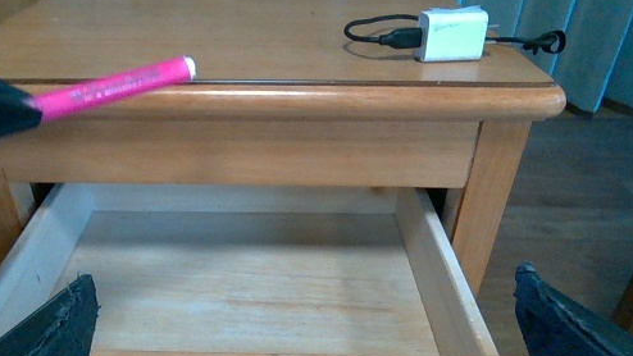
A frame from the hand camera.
**Question:** Printed on a clear overhead transparency and flipped over, which side of the marker @ column 121, row 86 would the white charger @ column 451, row 32 show up on, left or right?
**Answer:** left

**Question:** If the box drawn around the white charger @ column 451, row 32 is expanded until it covers the marker @ column 121, row 86 too, which vertical edge of the box stays where it was, the left or right one?
**Answer:** right

**Question:** Assuming identical actual sizes, which would cover fewer pixels: the marker @ column 121, row 86 or the white charger @ column 451, row 32?
**Answer:** the white charger

**Question:** If I tell someone to run a cable straight from the camera to one object, which needs less cable, the white charger @ column 451, row 32 or the marker @ column 121, row 86?
**Answer:** the marker

